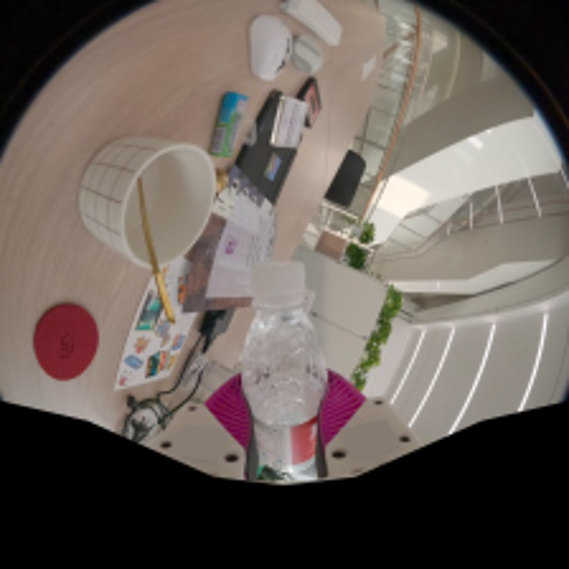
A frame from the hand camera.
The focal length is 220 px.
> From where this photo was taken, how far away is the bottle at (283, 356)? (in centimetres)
Roughly 10.4 cm from the viewpoint.
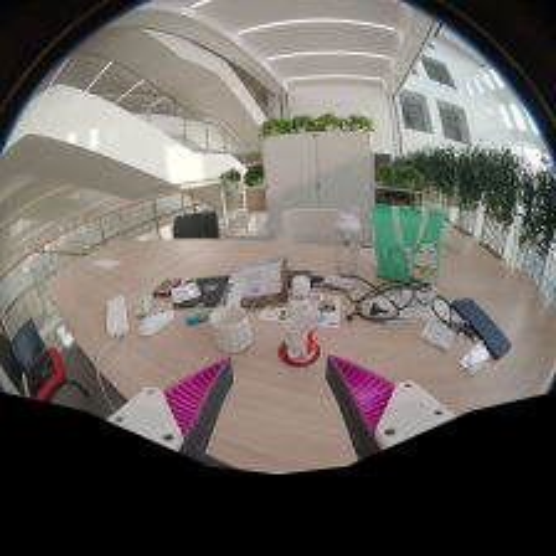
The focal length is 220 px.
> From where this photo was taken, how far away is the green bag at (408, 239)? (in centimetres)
Roughly 59.9 cm from the viewpoint.
